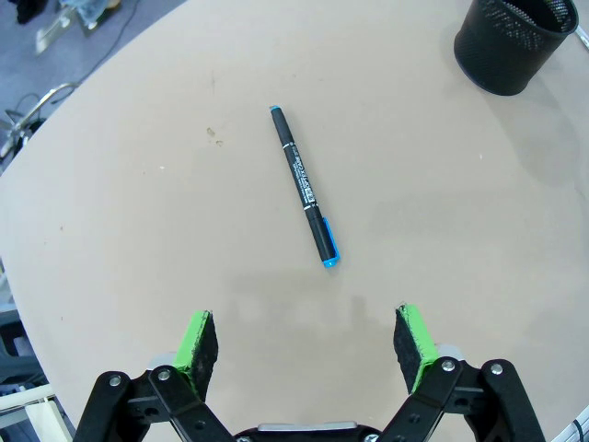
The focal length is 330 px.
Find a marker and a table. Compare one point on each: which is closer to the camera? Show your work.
Marker: pixel (304, 187), depth ≈ 24.4 cm
Table: pixel (139, 231), depth ≈ 27.3 cm
Comparison: 24.4 < 27.3
Answer: marker
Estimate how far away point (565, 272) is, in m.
0.21
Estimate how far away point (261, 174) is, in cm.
26.1
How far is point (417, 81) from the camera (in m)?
0.25
